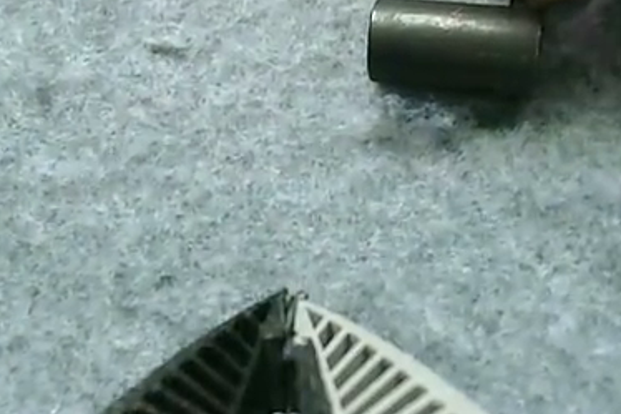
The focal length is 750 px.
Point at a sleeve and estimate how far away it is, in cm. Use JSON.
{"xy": [452, 45], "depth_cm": 14.9}
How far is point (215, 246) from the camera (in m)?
0.163
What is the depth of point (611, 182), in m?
0.151
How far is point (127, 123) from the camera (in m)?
0.175
